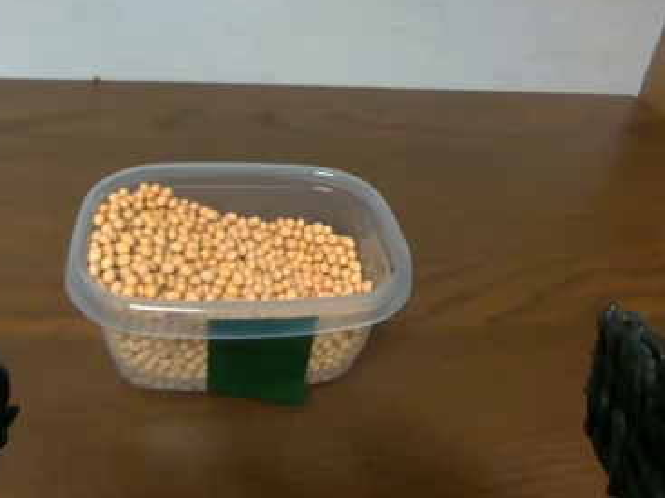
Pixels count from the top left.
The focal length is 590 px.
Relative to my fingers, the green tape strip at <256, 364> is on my left.
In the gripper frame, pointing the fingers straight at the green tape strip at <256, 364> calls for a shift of 0.01 meters to the left and 0.12 meters down.
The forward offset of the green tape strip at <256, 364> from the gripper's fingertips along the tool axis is 0.13 meters.
